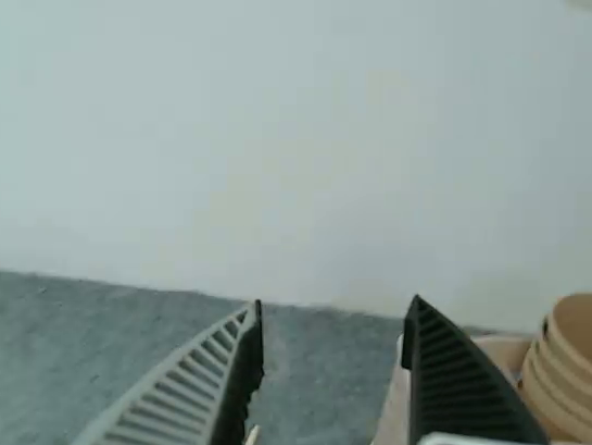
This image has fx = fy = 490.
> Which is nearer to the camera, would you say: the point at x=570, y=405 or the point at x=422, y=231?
point at x=570, y=405
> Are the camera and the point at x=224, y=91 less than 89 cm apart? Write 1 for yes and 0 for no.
1
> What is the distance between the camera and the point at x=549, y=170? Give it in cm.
45.5
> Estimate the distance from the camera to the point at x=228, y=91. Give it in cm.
44.2
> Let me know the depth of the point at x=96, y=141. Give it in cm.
47.5
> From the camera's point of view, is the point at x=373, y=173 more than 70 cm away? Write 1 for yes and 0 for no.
0
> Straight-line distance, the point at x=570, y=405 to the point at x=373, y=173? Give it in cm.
27.4
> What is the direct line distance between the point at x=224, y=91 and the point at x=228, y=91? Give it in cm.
0.4
